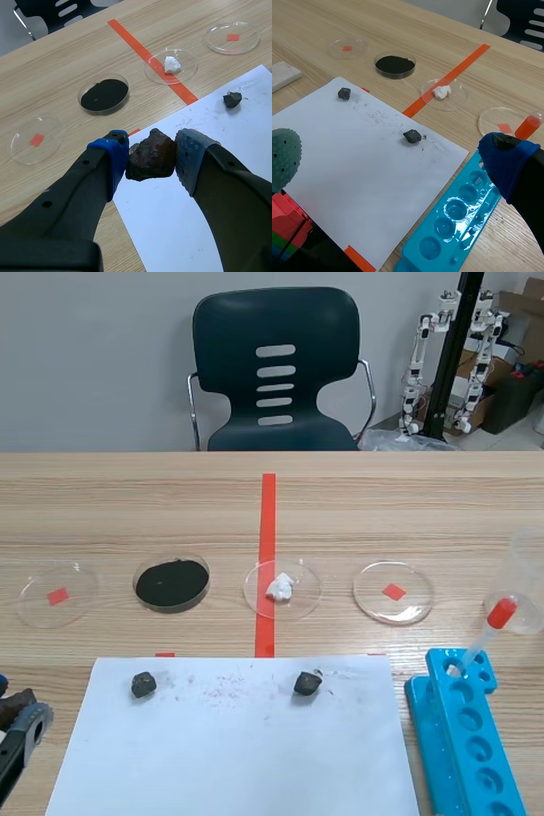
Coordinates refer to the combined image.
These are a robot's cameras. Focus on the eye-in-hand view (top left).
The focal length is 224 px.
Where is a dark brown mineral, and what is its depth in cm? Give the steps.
Location: (152, 154)
Edges: (129, 151), (175, 160)
Size in pixels = sqrt((175 - 129)**2 + (160 - 151)**2) = 47 px
Actual size ~ 3.0 cm
Distance from the camera = focal length * actual size / size in pixels = 224 * 3.0 / 47 = 14.3 cm
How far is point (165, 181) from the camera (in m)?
0.278
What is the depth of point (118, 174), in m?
0.128
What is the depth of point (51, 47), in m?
0.503
